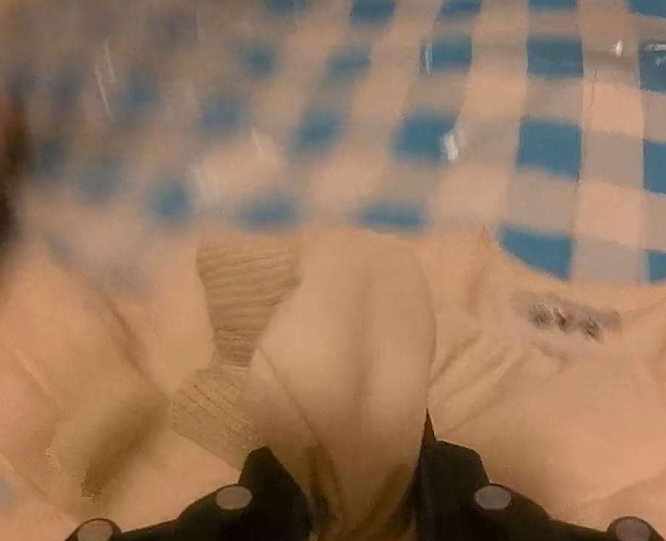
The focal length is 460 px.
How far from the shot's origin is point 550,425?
0.15m

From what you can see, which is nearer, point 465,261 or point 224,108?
point 465,261

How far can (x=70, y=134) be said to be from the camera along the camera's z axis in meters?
0.50

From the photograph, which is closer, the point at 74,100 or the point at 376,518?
the point at 376,518

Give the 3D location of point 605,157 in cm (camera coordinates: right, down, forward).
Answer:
(20.6, -9.0, 30.1)

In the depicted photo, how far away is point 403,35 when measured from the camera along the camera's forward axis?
44.4 centimetres

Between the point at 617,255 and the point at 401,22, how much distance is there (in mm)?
352

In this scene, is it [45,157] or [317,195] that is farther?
[45,157]

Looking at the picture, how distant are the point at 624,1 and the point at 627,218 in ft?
0.87

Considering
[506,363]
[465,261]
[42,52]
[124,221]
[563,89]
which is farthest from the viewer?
[42,52]

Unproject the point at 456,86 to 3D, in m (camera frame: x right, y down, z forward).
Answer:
(0.109, -0.167, 0.385)

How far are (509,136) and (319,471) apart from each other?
324mm

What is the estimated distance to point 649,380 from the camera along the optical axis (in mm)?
162

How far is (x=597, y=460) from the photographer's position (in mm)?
142

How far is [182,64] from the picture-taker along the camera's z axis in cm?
48.6

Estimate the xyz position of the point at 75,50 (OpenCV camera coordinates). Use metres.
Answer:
(-0.336, -0.289, 0.484)

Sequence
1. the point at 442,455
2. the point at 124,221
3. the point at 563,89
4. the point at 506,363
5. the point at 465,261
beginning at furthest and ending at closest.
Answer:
the point at 124,221, the point at 563,89, the point at 465,261, the point at 506,363, the point at 442,455

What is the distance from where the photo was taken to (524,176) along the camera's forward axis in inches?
12.37

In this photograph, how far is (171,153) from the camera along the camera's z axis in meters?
0.45

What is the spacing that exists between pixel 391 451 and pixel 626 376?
0.14 metres

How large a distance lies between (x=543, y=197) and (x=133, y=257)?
1.085ft

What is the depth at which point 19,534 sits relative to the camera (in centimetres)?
17.8

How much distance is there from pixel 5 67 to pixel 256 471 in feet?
2.32
